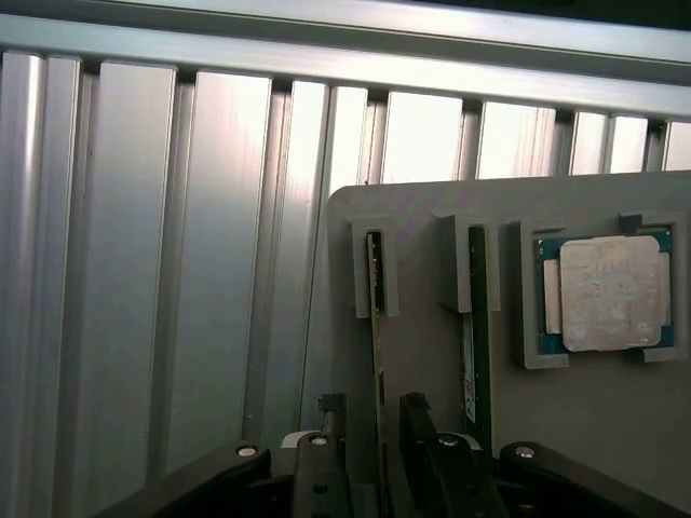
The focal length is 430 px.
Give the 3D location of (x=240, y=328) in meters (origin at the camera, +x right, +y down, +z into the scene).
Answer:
(-0.044, 0.027, 0.178)

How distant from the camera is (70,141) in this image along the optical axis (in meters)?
0.174

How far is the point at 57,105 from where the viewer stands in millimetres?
174

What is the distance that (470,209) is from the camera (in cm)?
17.1

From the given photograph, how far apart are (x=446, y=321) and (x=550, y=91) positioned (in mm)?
107

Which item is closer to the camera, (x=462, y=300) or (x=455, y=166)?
(x=462, y=300)

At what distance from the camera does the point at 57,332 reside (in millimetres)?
176

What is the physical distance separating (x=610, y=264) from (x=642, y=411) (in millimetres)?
69

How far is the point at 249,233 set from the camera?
0.580 ft

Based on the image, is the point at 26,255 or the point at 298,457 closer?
the point at 298,457

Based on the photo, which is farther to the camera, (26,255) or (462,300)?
(26,255)

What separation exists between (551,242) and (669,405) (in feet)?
0.298

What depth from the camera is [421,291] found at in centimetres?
17.2

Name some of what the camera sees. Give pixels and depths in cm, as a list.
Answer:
- ram [375,324]: 14.9 cm
- grey holder [419,356]: 17.3 cm
- processor [600,291]: 16.0 cm

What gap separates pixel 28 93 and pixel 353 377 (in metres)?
0.178

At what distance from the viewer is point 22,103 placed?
0.173 meters

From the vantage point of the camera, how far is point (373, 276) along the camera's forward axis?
0.150 meters

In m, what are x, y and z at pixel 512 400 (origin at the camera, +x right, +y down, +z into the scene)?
(0.069, 0.057, 0.175)
